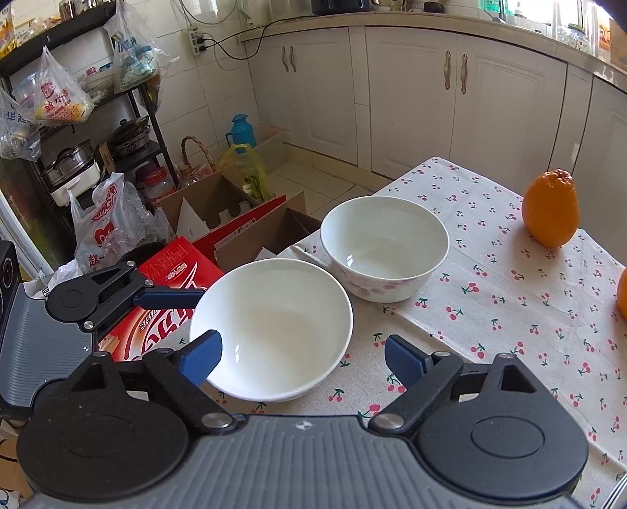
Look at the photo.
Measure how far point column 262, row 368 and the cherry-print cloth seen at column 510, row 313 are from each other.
22.5 cm
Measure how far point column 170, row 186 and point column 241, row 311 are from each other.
120.2 cm
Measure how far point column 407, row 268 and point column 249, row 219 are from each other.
54.1 cm
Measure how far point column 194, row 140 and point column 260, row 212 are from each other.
76.9 cm
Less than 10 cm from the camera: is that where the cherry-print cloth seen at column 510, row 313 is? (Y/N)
N
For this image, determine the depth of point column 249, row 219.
74.0 cm
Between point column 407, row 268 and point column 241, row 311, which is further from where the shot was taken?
point column 407, row 268
